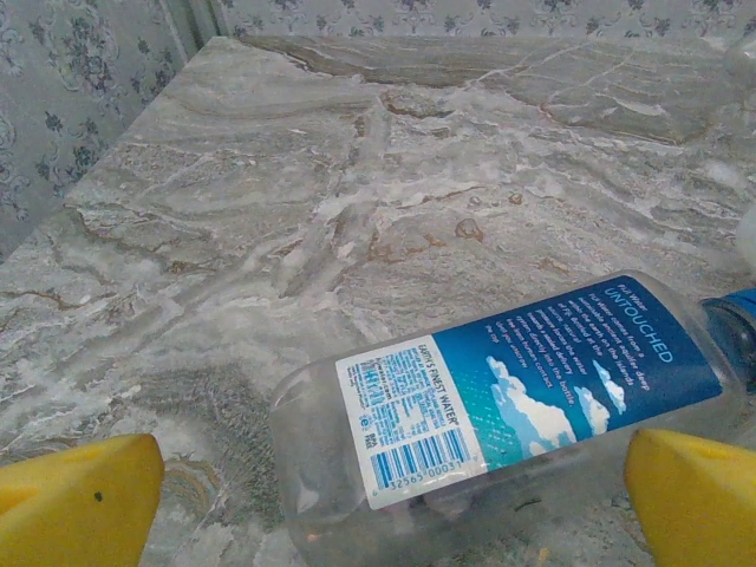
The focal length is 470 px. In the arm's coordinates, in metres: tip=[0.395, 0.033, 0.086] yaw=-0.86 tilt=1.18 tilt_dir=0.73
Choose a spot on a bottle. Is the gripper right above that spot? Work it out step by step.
Bottle: pixel (429, 443)
Spot straight below the gripper: (393, 486)
Offset right in the picture ~ 0.009 m
Offset up in the picture ~ 0.008 m
Picture right, in the arm's axes = (cos(yaw), sin(yaw)) = (cos(-0.86), sin(-0.86)) = (0.652, -0.758)
Picture up, in the arm's axes = (-sin(yaw), cos(yaw)) = (0.758, 0.652)
Move = offset right * picture right + offset up * picture up = 0.009 * (0.652, -0.758) + 0.008 * (0.758, 0.652) = (0.012, -0.002) m
Goal = tip + move = (0.395, 0.033) + (0.012, -0.002) = (0.407, 0.031) m
Distance to move = sqrt(0.012**2 + (-0.002)**2) = 0.012 m
Lined up (within 0.02 m)? 0.012 < 0.02, so yes
